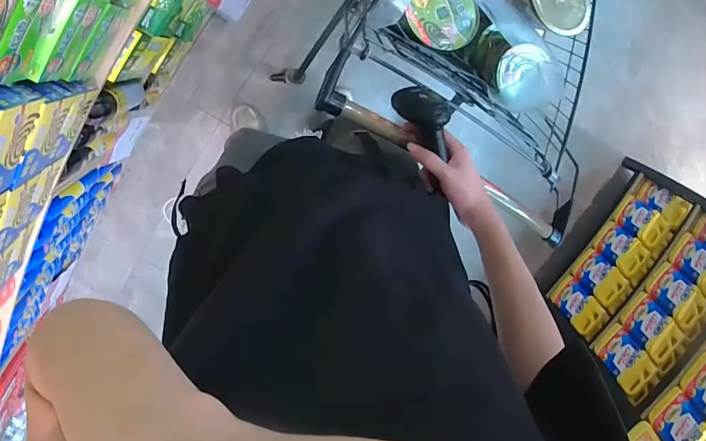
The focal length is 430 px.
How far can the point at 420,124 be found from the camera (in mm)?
568

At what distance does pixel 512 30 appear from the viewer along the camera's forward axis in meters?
0.72

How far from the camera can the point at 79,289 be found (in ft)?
4.76

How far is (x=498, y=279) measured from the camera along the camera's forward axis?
18.96 inches

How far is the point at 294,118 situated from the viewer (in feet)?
4.73

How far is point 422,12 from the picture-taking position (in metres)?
0.70

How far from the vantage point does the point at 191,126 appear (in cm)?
136.6

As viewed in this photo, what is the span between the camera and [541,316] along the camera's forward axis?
43.4cm

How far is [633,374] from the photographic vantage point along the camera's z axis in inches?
47.52
